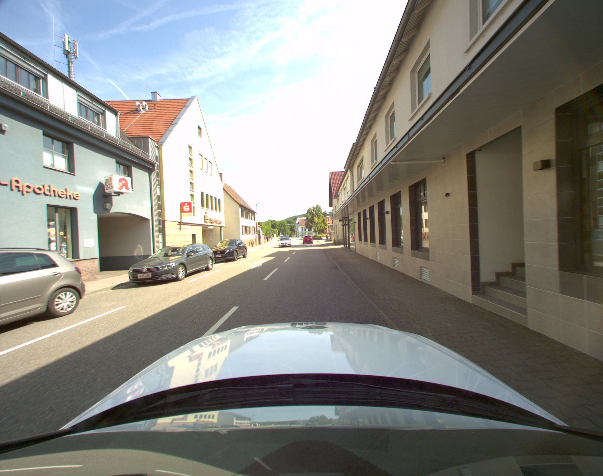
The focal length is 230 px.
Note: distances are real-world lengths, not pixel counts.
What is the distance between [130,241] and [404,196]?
49.7 feet

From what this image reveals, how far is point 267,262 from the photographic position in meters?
13.5

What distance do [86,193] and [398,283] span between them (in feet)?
42.2

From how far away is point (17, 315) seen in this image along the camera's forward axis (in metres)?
4.20

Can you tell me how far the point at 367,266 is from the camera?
9.86 m

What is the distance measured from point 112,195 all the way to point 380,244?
13181 millimetres

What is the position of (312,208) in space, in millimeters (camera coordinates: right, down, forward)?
(2132, -9351, 74573)

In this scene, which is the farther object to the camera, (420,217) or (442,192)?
(420,217)

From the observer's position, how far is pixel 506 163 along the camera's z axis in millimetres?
3354

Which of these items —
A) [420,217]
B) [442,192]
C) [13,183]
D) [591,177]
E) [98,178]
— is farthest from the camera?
[591,177]

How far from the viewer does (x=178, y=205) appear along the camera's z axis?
16713 millimetres

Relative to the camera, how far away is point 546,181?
3119 mm

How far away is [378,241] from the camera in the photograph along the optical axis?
1135 centimetres

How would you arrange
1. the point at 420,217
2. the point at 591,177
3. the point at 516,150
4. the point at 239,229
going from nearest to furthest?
1. the point at 516,150
2. the point at 420,217
3. the point at 591,177
4. the point at 239,229

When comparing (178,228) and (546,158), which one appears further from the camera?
(178,228)

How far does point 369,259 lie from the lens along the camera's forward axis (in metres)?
12.1

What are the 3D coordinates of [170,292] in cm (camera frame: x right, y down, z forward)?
(-408, 165, 679)

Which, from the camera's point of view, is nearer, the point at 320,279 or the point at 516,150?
the point at 516,150

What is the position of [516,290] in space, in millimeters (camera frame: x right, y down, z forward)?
(3070, 778, 3284)

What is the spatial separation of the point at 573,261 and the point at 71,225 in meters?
14.7

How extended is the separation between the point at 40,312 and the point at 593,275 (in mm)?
8773

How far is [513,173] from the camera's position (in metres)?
3.26

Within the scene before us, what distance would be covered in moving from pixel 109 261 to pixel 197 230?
6.69 meters
